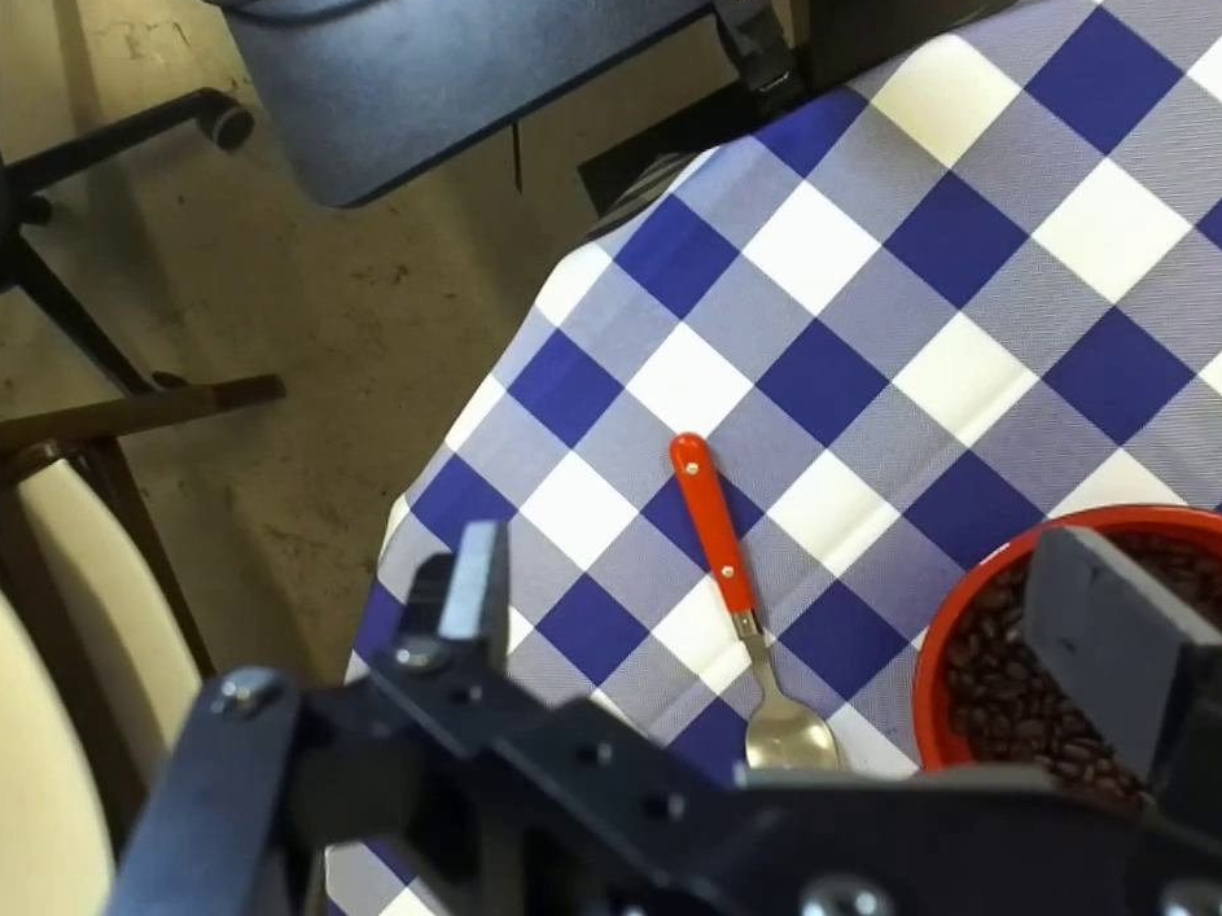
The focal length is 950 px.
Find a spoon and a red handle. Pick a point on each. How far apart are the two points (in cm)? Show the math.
Spoon: pixel (789, 739), depth ≈ 44.2 cm
Red handle: pixel (692, 460), depth ≈ 42.9 cm
Gap in the image plane ≈ 13.8 cm
Depth gap = 44.2 - 42.9 = 1.3 cm
Straight-line distance = √(gap in the image plane² + depth gap²) = √(13.8² + 1.3²) = 13.9 cm
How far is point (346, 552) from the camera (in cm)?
134.5
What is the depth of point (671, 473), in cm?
44.4
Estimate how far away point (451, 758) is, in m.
0.100
